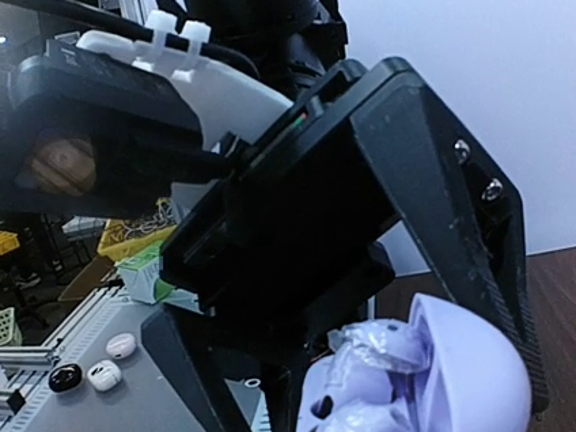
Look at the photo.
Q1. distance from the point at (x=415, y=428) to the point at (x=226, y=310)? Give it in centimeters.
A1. 10.7 cm

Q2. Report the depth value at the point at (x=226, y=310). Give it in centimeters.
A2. Somewhere near 16.5 cm.

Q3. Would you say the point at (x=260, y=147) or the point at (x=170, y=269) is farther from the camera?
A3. The point at (x=170, y=269) sits farther back.

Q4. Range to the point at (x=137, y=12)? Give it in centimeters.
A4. Looks like 65.7 cm.

